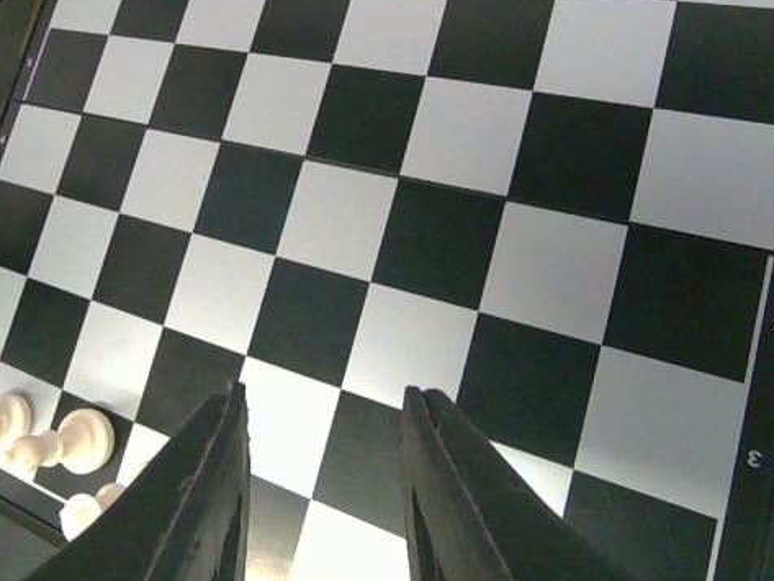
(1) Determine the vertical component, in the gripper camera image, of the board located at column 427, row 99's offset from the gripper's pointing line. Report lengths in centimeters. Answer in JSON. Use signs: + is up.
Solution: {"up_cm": 1.5}
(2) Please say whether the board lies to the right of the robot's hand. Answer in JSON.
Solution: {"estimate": true}
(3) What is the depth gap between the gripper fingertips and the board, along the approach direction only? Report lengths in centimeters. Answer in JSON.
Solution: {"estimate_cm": 11.7}
